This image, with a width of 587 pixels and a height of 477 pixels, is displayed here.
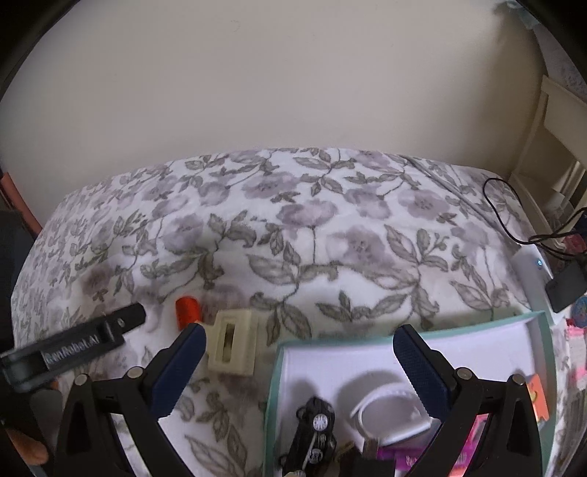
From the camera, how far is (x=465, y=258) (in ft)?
0.68

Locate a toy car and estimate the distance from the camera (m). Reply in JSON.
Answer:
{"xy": [316, 433], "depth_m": 0.111}

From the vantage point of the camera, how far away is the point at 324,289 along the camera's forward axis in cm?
20.0

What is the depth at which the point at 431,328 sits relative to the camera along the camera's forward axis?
17.4 cm

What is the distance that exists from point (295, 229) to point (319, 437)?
0.20m

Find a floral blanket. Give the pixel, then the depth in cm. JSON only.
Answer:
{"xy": [312, 228], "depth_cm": 24.6}

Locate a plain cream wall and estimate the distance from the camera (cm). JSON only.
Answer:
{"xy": [257, 73], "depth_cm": 27.1}

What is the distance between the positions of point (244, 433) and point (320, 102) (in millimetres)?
438

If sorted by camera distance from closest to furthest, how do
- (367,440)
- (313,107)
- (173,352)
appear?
(173,352)
(367,440)
(313,107)

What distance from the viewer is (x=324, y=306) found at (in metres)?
0.20

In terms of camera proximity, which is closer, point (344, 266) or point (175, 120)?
point (344, 266)

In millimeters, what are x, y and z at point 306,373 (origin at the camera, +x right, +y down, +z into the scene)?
(7, 91, 162)

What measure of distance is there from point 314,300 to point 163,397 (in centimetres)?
15.3

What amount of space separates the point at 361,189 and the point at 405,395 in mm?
244

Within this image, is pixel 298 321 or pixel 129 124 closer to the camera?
pixel 298 321

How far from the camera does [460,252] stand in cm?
21.2

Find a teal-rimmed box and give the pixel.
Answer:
(543, 330)

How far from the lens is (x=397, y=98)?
281mm

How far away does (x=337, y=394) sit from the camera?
0.494 feet

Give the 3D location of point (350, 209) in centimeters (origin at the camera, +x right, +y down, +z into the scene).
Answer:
(6.3, -5.8, 25.9)

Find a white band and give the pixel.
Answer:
(389,407)

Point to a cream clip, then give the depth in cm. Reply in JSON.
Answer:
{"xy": [232, 341], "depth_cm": 16.2}

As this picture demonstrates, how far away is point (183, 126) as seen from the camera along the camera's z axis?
34.2 cm
